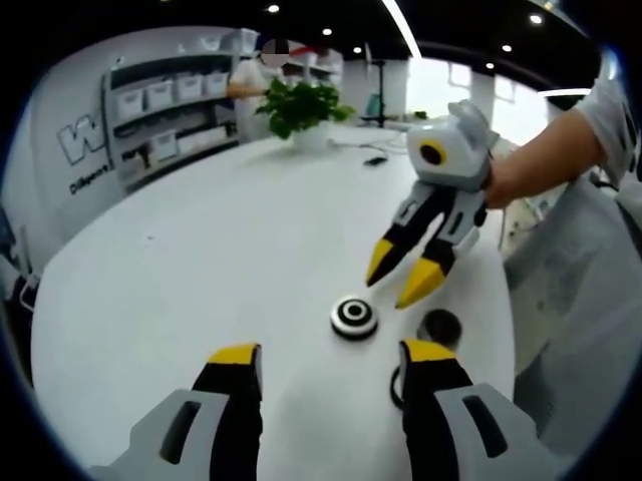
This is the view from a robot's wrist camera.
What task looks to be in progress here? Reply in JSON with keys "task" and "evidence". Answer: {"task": "picking up or sorting small round parts on a tabletop with handheld grippers", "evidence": "open gripper jaws are positioned around small round items on the table"}
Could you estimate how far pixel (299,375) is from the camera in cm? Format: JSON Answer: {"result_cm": 15.0}
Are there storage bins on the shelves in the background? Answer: Yes, several light-coloured ones
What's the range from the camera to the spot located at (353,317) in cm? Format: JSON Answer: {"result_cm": 17.5}
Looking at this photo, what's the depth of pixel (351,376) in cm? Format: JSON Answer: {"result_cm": 14.9}
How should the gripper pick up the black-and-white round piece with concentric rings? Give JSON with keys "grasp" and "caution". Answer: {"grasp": "come from above and close the jaws on opposite sides of its outer rim", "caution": "close gently and keep clear of the other gripper and nearby round parts"}
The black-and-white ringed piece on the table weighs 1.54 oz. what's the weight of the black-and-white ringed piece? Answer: 1.54 oz
